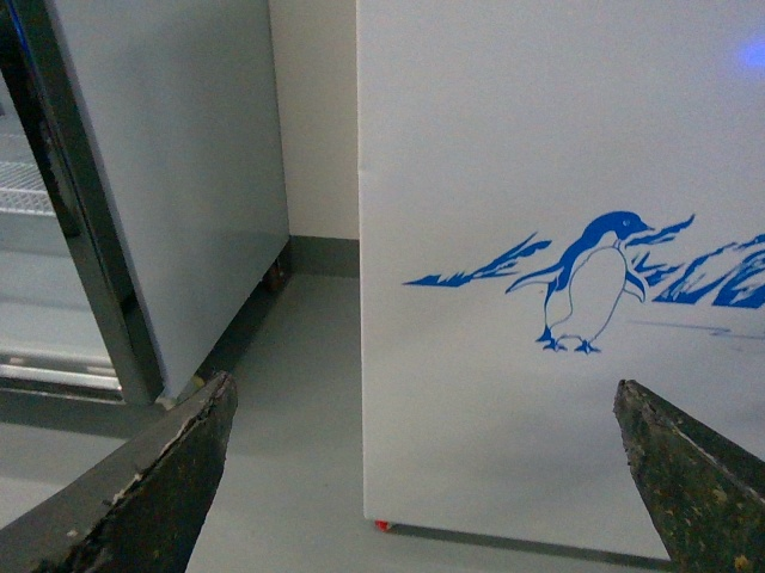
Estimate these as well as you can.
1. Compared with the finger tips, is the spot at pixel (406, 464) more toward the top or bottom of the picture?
bottom
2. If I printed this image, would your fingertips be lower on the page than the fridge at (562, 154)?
yes
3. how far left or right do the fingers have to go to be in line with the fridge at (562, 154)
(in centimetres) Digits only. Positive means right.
10.1
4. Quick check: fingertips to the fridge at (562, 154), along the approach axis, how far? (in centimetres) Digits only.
21.6
